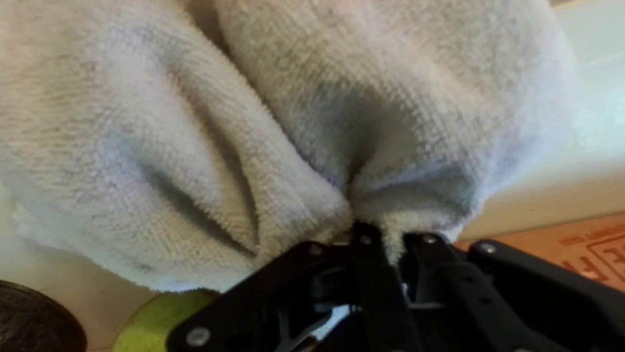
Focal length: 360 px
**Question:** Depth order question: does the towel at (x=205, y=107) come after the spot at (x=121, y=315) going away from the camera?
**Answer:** nope

